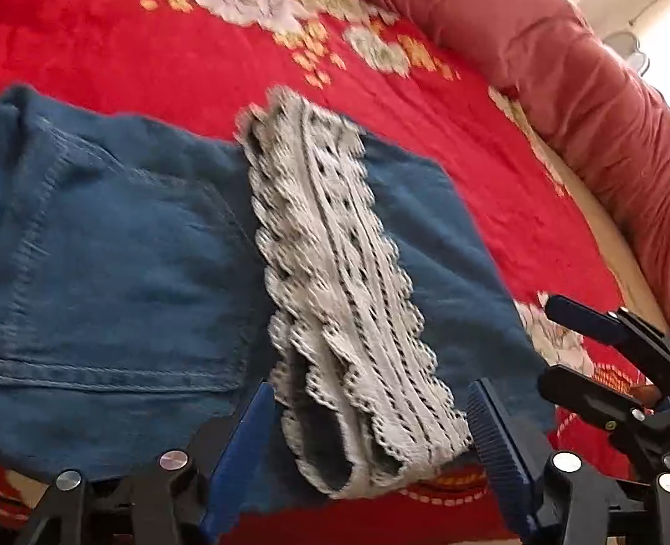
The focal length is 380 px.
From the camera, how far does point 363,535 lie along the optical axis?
0.146 m

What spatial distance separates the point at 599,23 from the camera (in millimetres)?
2108

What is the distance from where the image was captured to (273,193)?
0.561ft

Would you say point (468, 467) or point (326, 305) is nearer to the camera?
point (326, 305)

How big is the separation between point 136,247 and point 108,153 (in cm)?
5.1

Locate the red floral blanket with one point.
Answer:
(76, 27)

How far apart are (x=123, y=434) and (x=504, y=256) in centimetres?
30.5

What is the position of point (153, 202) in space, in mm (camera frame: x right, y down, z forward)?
(-77, -30, 148)

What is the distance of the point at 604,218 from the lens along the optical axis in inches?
26.82

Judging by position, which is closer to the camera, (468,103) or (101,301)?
(101,301)

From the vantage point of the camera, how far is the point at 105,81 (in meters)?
0.194

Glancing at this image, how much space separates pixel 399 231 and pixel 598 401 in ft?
0.468

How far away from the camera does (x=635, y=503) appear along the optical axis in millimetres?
53

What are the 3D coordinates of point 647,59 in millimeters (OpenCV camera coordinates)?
(2327, -1708, 1844)

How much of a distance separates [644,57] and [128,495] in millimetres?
3505

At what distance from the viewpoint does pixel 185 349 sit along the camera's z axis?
0.124 meters

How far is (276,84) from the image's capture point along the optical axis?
0.276 meters
